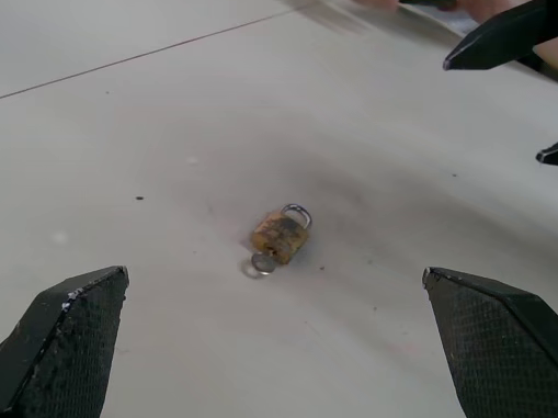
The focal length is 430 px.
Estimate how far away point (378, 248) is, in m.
0.256
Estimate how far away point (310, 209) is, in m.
0.265
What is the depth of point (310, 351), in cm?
19.3
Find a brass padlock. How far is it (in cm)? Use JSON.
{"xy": [279, 236], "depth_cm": 22.8}
